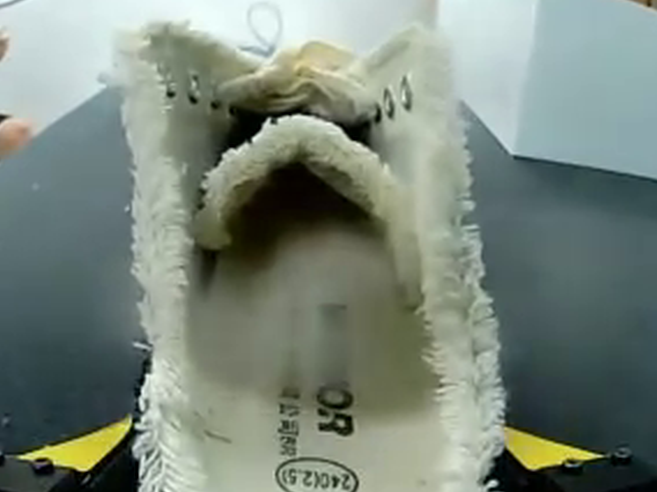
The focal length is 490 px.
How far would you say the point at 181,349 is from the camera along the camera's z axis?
0.09 meters

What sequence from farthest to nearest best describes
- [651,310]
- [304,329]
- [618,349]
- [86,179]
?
[86,179] → [651,310] → [618,349] → [304,329]

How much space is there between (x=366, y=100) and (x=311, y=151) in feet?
0.17

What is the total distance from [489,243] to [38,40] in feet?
5.78

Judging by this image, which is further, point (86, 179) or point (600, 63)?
point (600, 63)

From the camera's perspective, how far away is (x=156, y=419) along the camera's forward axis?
0.08 meters

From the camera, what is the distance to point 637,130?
0.33m

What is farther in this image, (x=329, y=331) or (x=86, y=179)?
(x=86, y=179)

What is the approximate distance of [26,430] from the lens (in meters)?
0.12

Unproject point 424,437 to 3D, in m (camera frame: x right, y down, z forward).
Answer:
(0.022, 0.043, 0.102)

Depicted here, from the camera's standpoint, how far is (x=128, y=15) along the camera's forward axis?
4.538 ft

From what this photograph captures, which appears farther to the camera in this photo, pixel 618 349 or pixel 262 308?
pixel 618 349

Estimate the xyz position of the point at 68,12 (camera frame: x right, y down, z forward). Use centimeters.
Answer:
(-87.9, -80.7, 136.0)

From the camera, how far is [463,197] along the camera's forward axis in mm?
100

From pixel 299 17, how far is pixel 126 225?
1.37 metres

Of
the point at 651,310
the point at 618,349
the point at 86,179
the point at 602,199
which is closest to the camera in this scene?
the point at 618,349

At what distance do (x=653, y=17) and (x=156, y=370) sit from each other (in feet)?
1.30

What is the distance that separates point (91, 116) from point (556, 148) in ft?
1.27

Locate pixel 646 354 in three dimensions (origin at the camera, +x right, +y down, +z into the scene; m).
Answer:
(0.132, 0.044, 0.168)

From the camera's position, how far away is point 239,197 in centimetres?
12.1

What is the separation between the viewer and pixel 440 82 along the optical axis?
0.348 ft

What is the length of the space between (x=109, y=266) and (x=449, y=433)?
0.16 meters

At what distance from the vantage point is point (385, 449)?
101 millimetres
